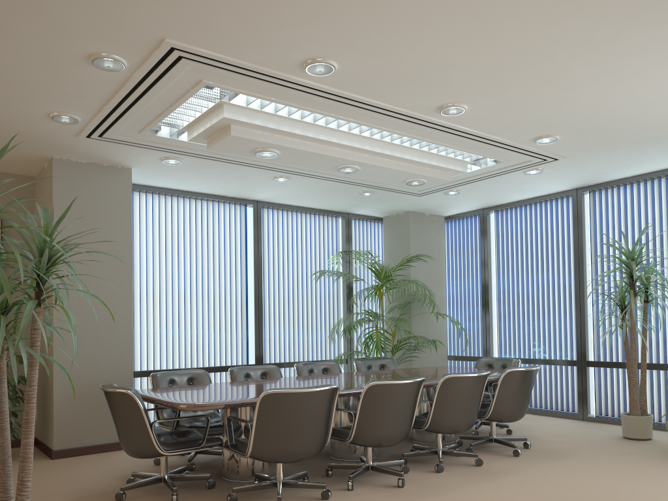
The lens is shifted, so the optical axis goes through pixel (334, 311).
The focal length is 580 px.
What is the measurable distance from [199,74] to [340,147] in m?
1.68

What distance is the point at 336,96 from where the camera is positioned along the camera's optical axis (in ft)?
14.4

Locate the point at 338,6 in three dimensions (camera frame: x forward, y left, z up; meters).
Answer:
(3.18, -0.03, 1.69)

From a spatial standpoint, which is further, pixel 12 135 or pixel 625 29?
pixel 12 135

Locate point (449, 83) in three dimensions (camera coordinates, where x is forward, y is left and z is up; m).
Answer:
(4.22, -0.84, 1.67)

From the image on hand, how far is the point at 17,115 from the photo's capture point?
469 cm

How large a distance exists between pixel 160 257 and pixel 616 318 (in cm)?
580

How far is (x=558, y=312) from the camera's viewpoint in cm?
793

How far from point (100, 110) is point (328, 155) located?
1.96 meters

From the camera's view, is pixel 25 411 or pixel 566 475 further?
pixel 566 475

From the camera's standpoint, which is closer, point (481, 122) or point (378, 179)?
point (481, 122)

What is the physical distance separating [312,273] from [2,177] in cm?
415

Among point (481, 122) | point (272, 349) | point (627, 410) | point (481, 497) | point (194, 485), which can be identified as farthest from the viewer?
point (272, 349)

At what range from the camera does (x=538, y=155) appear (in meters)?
6.01

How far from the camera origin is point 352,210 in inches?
344

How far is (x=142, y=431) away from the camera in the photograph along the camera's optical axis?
4.16 meters

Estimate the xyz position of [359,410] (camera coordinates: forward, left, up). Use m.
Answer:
(4.42, -0.19, -0.76)

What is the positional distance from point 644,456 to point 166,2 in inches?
213

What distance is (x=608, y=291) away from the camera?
24.2ft

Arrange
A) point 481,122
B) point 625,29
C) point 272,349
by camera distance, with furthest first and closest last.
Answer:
1. point 272,349
2. point 481,122
3. point 625,29

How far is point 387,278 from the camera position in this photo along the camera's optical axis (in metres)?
8.27

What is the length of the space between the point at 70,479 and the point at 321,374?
104 inches

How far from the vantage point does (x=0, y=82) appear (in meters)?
4.07
